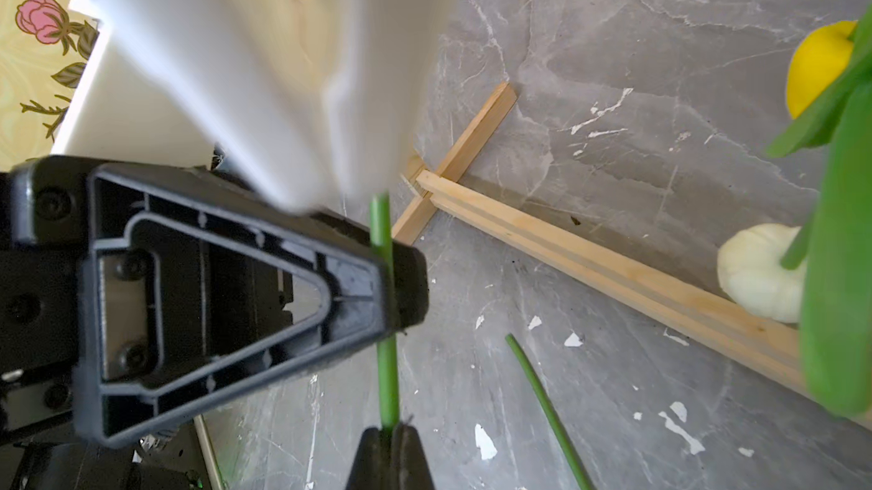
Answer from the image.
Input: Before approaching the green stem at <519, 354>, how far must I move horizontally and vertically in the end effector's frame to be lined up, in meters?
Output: The alignment correction needed for the green stem at <519, 354> in the gripper frame is 0.096 meters to the right and 0.131 meters down.
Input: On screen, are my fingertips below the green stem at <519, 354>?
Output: Yes.
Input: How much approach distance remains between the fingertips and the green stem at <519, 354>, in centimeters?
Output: The green stem at <519, 354> is 16.3 centimeters ahead.
